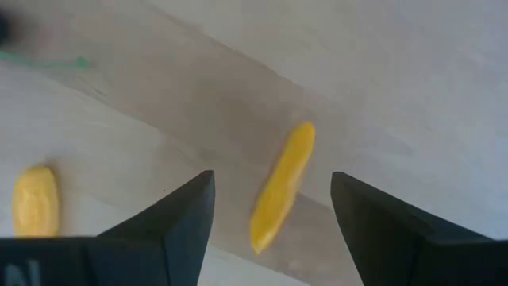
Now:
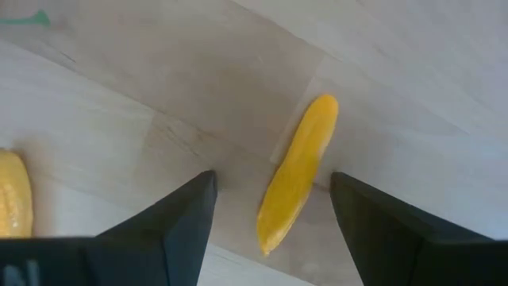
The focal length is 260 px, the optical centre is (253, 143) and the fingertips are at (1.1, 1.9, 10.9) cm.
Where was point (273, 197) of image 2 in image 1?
[263, 206]
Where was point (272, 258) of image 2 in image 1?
[263, 257]
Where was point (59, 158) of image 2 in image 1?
[83, 172]
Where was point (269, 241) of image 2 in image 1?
[260, 242]
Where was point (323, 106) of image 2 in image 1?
[304, 132]
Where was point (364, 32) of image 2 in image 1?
[334, 74]
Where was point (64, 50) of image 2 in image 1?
[96, 85]
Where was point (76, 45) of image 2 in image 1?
[106, 82]
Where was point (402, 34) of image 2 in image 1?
[362, 76]
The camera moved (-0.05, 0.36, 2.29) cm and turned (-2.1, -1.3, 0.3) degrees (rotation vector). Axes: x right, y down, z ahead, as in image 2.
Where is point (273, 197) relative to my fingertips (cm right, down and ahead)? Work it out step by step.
In image 1: (263, 206)
Lens distortion: small
Corrected for the turn = (263, 206) rotated by (2.1, 1.3, -0.3) degrees = (269, 196)
Parallax in x = 269 - 273 = -4 px, too small to triangulate
Depth ≈ 10.6 cm
Right of the camera = (x - centre x) * depth / focal length = (273 - 253) * 10.6 / 260 = 0.8 cm
Down from the camera = (y - centre y) * depth / focal length = (197 - 143) * 10.6 / 260 = 2.2 cm
Offset = (right, down, depth) - fingertips = (0.8, 2.2, 10.6) - (1.1, 1.9, 10.9) = (-0.3, 0.3, -0.3) cm
If I closed now, would that point be between the fingertips? yes
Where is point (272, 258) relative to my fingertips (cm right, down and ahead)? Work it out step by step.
In image 1: (263, 257)
Lens distortion: small
Corrected for the turn = (263, 257) rotated by (2.1, 1.3, -0.3) degrees = (269, 246)
Parallax in y = 246 - 258 = -12 px
Pixels from centre = 246 - 143 = 103 px
Depth = (focal length * move down - pixels from centre * move ahead) / parallax = (260 * 0.36 - 103 * 2.29) / (-12) = (93.6 - 235.87) / (-12) = -142.27 / (-12) = 11.9 cm
Right of the camera = (x - centre x) * depth / focal length = (272 - 253) * 11.9 / 260 = 0.9 cm
Down from the camera = (y - centre y) * depth / focal length = (258 - 143) * 11.9 / 260 = 5.3 cm
Offset = (right, down, depth) - fingertips = (0.9, 5.3, 11.9) - (1.1, 1.9, 10.9) = (-0.2, 3.4, 1.0) cm
If I closed now, would that point be between the fingertips? no
